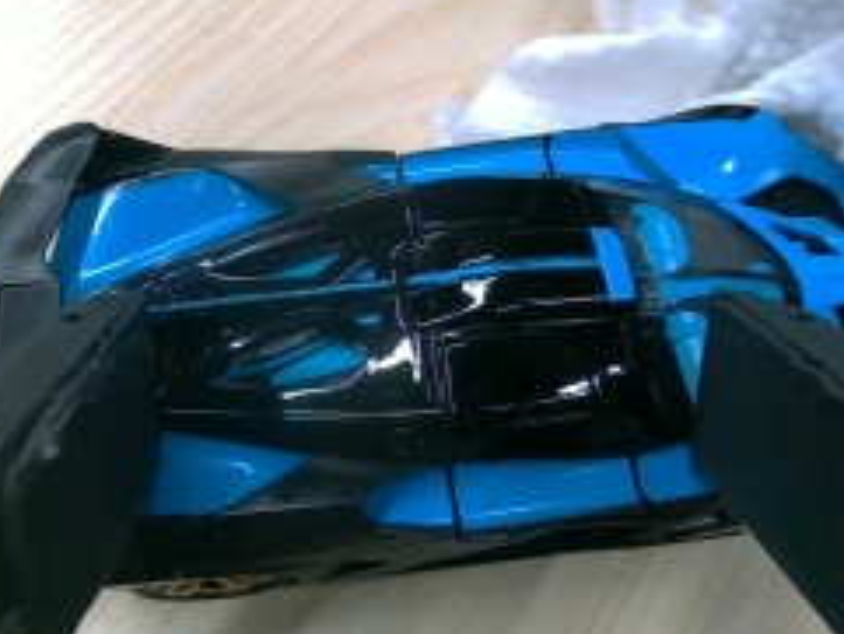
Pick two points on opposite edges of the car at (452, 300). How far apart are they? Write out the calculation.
Physical span ~ 5.9 cm
Endpoints: (448, 148), (460, 565)
Span in pixels = sqrt((460 - 448)**2 + (565 - 148)**2) = 417 px
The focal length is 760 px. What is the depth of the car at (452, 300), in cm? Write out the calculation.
Distance = focal length * physical span / span in pixels = 760 * 5.9 / 417 = 10.8 cm
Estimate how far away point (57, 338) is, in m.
0.079
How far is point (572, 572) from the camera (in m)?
0.119
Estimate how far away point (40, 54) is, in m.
0.172
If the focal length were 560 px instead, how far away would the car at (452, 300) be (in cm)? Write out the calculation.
Distance = focal length * physical span / span in pixels = 560 * 5.9 / 417 = 7.9 cm
